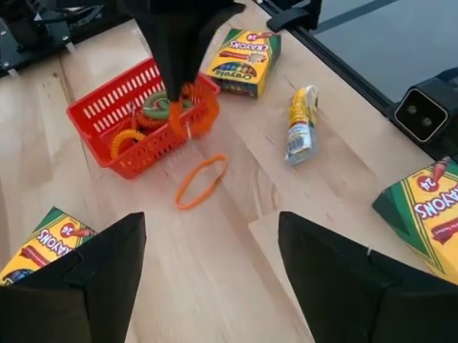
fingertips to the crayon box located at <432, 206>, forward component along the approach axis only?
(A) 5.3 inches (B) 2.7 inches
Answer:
(A)
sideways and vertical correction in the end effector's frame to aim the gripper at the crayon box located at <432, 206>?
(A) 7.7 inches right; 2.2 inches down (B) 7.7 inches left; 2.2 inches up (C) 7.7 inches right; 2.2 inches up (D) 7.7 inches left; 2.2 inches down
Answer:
(A)
